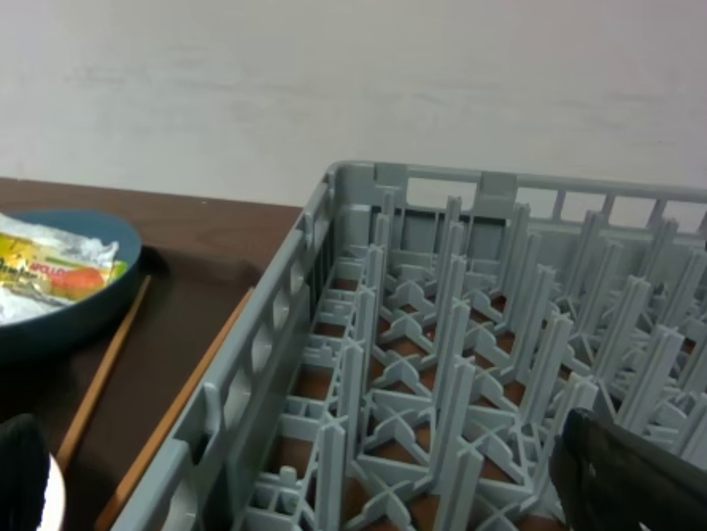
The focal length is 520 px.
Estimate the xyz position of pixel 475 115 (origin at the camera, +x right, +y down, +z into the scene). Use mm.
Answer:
(126, -158, 561)

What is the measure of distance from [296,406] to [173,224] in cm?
32.2

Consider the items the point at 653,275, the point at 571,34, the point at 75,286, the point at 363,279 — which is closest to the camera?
the point at 363,279

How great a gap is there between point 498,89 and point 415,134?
9.2 centimetres

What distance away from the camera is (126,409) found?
318 mm

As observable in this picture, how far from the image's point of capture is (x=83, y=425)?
0.30 metres

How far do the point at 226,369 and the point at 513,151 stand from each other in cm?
45.0

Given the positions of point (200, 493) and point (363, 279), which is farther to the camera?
point (363, 279)

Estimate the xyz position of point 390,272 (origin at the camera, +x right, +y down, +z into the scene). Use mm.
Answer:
(31, 7, 475)

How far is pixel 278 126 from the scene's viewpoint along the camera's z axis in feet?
1.93

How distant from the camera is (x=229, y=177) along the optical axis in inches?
24.39

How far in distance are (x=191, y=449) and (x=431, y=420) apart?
0.17 m

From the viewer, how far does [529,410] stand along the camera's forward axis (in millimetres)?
313

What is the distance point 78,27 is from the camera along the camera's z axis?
566 millimetres

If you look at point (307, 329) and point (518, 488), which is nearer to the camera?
point (518, 488)

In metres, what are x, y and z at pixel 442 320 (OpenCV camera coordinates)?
(0.060, 0.038, 0.363)

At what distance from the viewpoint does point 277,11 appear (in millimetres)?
540

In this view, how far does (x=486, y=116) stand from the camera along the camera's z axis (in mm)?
560

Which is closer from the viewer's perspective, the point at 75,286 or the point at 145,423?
the point at 145,423

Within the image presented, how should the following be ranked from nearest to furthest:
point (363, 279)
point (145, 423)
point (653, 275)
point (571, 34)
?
point (145, 423)
point (363, 279)
point (653, 275)
point (571, 34)

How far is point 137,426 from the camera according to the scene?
12.02 inches

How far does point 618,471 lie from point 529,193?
0.46 meters

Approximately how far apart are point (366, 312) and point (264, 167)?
35.1 cm
